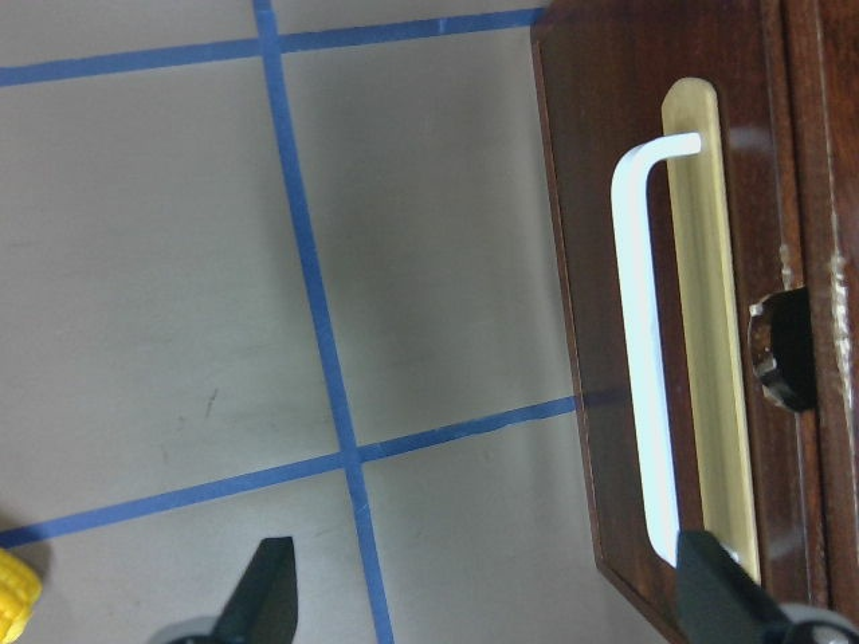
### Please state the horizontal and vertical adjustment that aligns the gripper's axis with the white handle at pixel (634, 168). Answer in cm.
right 5.8 cm, up 10.5 cm

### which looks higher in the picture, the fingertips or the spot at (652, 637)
the fingertips

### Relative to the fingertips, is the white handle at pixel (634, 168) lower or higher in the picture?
higher

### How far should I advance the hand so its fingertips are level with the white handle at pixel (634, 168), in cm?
~7.2 cm

